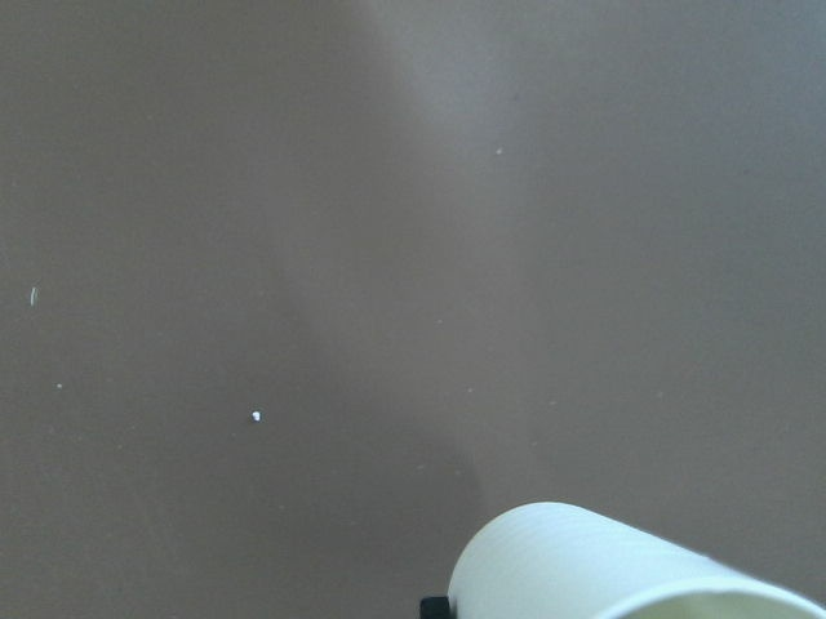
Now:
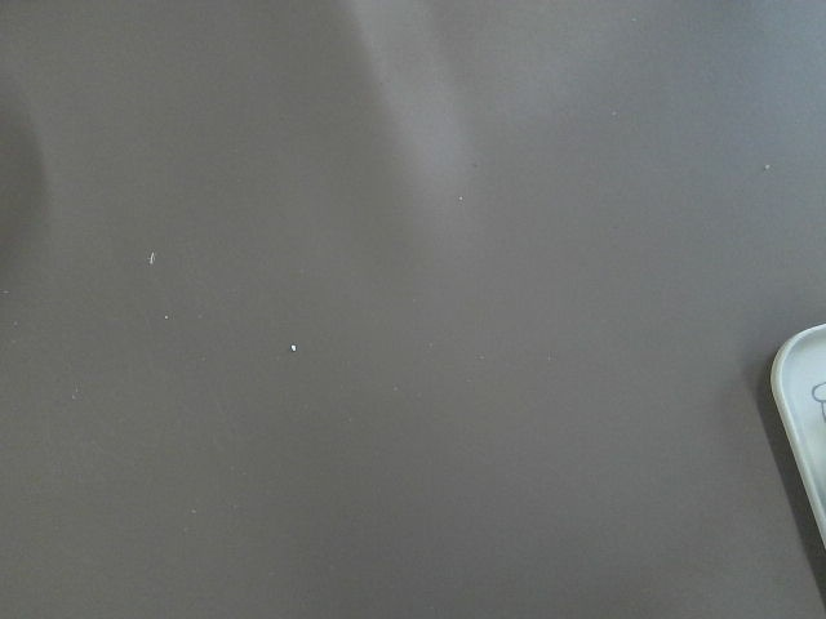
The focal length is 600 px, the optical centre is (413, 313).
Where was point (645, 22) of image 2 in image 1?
out of view
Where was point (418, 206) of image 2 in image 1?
[433, 173]
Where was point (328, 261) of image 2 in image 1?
[300, 273]
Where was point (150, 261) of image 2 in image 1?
[30, 300]
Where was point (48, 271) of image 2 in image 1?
out of view
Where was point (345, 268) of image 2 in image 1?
[327, 282]
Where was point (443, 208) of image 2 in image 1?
[472, 171]
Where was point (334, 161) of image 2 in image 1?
[297, 118]
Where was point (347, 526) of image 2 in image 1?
out of view
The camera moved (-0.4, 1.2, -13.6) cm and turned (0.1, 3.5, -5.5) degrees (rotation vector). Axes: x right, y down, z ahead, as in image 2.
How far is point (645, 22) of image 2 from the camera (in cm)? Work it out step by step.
In image 1: out of view, so can't triangulate
Estimated depth ≈ 39.8 cm
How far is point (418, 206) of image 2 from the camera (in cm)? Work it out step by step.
In image 1: (433, 173)
Lens distortion: small
Corrected for the turn = (433, 173) rotated by (-0.1, -3.5, 5.5) degrees = (410, 175)
Disparity in y = 175 - 206 = -31 px
Pixels from centre = 175 - 313 = -138 px
Depth = (focal length · move down - pixels from centre · move ahead) / disparity = (600 · 1.2 - (-138) · (-13.6)) / (-31) = (720 - 1876.8) / (-31) = -1156.8 / (-31) = 37.3 cm
